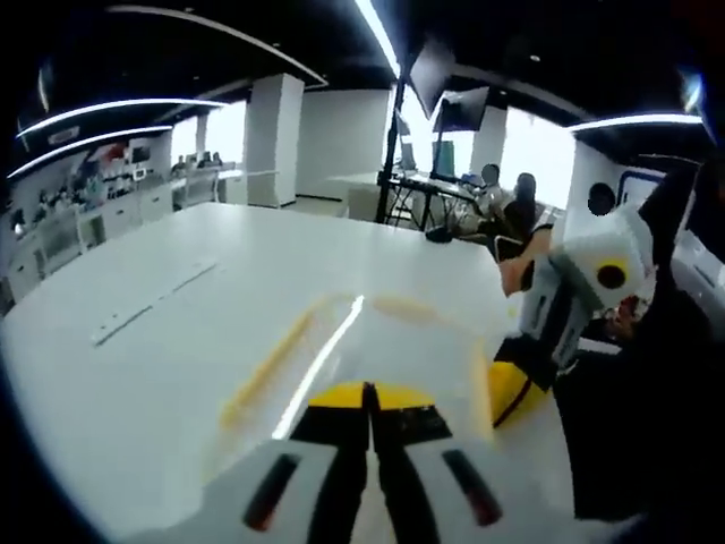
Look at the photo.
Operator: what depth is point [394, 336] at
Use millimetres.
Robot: 289 millimetres
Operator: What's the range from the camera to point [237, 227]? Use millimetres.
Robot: 622 millimetres
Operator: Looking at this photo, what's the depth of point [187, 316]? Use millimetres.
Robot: 261 millimetres
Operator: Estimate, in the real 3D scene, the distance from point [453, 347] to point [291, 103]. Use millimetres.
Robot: 4803 millimetres
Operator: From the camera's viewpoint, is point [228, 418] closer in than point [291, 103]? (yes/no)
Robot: Yes
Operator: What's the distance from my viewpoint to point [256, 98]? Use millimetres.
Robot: 3210 millimetres
